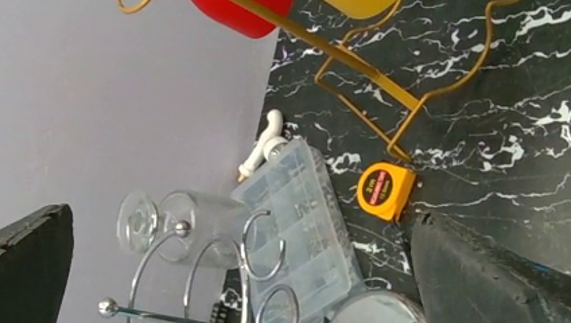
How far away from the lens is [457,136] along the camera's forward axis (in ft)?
1.945

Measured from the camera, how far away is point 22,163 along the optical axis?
2.061ft

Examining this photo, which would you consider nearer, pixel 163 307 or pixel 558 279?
pixel 558 279

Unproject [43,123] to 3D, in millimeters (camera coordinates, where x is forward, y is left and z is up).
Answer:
(646, 276, 44)

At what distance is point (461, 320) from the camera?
0.388 feet

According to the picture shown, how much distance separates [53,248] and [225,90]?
27.18 inches

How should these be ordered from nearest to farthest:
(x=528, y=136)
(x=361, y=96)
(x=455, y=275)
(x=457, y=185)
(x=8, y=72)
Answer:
1. (x=455, y=275)
2. (x=528, y=136)
3. (x=457, y=185)
4. (x=8, y=72)
5. (x=361, y=96)

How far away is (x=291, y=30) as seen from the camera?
548 millimetres

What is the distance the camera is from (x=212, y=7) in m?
0.537

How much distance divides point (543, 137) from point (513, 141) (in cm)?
2.7

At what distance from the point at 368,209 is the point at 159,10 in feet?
1.225

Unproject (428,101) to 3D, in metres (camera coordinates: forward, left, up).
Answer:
(0.631, -0.152, 0.064)

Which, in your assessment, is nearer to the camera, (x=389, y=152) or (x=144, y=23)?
(x=389, y=152)

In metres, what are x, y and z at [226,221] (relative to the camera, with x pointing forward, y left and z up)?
(0.524, 0.053, -0.054)

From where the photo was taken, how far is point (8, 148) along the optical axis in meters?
0.620

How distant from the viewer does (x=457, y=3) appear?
64.0cm

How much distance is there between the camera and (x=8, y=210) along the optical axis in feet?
2.028

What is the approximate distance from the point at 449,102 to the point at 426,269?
497 mm

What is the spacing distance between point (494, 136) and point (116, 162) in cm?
42.8

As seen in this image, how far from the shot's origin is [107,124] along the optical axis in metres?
0.695

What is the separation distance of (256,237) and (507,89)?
32.8cm

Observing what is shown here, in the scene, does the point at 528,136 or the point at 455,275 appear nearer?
the point at 455,275

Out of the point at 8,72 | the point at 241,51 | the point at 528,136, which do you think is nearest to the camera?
the point at 528,136
